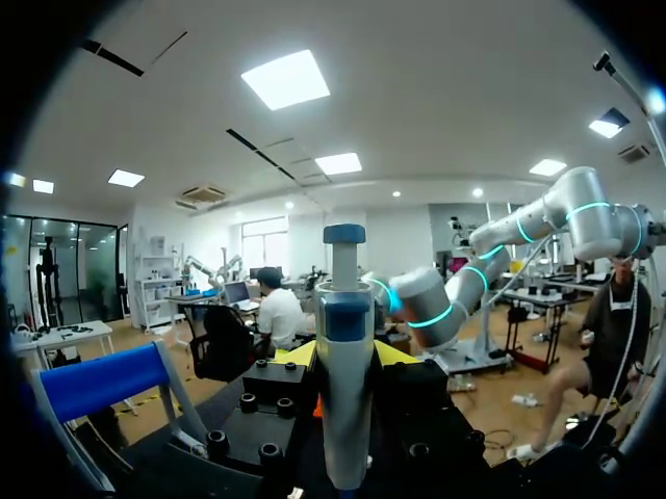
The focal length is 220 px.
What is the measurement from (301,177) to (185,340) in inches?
130.86

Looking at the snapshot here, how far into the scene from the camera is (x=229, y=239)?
5.835 m

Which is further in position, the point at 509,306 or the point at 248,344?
the point at 509,306

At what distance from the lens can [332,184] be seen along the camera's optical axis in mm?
3832

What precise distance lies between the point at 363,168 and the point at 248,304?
8.654 feet

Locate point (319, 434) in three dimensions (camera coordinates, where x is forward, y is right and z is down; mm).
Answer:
(394, -55, 403)

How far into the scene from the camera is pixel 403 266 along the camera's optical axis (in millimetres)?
5209

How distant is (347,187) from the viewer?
390.3 cm

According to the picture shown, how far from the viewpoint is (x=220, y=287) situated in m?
2.567

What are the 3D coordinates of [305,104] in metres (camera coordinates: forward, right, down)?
(1.671, -0.357, -1.461)

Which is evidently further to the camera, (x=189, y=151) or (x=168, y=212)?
(x=168, y=212)

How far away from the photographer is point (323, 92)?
147.1cm

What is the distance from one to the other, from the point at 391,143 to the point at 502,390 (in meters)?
3.001

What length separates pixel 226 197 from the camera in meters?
3.929

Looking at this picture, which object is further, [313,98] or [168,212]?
[168,212]

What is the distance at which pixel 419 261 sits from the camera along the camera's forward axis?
5.180 meters

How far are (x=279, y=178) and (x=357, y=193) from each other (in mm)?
1639

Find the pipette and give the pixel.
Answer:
(343, 386)
